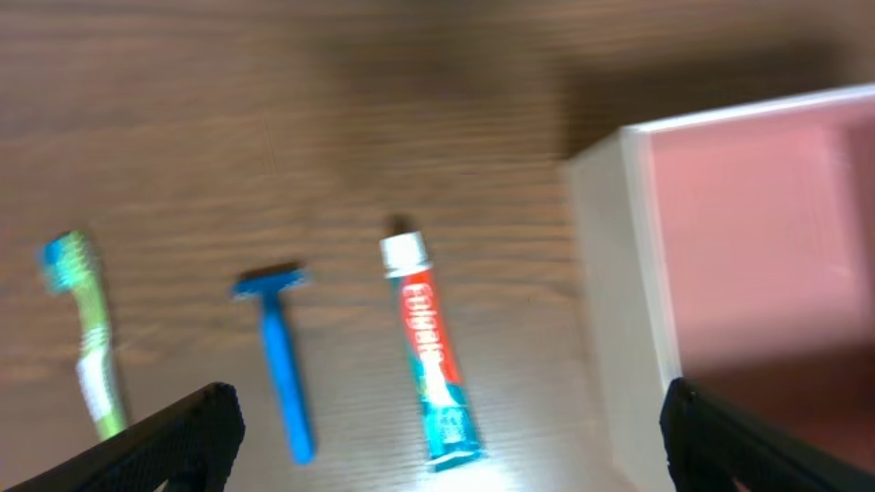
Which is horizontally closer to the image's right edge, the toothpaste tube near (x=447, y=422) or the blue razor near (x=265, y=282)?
the toothpaste tube

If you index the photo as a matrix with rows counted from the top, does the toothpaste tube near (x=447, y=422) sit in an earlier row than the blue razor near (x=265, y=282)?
no

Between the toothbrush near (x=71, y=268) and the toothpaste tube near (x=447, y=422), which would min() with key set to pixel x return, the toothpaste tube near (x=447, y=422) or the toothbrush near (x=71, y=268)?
the toothbrush

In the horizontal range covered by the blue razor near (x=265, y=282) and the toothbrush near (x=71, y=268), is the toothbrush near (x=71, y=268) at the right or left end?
left

